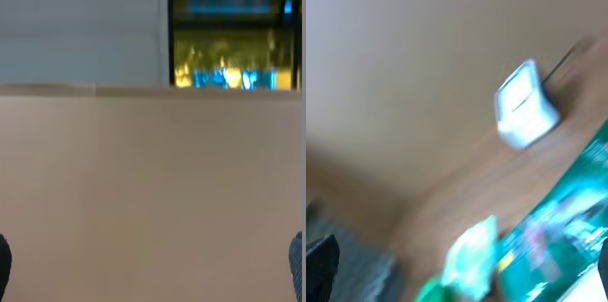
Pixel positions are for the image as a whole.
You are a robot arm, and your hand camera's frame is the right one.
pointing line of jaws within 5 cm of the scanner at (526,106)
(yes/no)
no
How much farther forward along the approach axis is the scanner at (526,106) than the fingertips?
383 mm
